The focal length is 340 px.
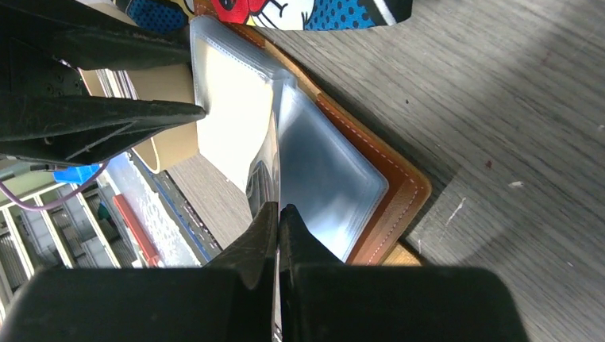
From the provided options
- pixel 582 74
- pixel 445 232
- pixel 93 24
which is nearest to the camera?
pixel 582 74

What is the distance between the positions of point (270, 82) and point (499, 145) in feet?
0.286

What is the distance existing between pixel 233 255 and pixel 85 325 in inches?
2.25

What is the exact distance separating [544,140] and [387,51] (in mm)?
53

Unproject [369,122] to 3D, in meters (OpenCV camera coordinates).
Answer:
(0.026, -0.019, 0.135)

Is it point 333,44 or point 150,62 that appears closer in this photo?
point 333,44

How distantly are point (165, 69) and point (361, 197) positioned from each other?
6.28 inches

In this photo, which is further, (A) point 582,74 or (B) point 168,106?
(B) point 168,106

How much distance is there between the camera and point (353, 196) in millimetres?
130

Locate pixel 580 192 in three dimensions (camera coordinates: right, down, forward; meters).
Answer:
(0.071, 0.005, 0.091)

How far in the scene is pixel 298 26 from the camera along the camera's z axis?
124mm

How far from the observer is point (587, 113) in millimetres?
83

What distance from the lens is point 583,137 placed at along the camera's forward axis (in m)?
0.086

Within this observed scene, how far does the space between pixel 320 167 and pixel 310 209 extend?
22mm

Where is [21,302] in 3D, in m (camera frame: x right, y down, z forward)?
(-0.026, 0.012, 0.031)

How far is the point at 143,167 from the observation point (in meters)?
0.497

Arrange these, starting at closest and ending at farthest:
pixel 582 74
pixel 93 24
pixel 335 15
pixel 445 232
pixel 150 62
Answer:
pixel 582 74 < pixel 335 15 < pixel 445 232 < pixel 93 24 < pixel 150 62

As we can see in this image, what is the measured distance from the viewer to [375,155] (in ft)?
0.406

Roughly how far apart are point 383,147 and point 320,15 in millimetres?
49

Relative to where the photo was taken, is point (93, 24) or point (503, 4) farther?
point (93, 24)

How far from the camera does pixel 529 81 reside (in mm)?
89

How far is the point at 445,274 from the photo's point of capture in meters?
0.034

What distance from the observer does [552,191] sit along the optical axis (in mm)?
96
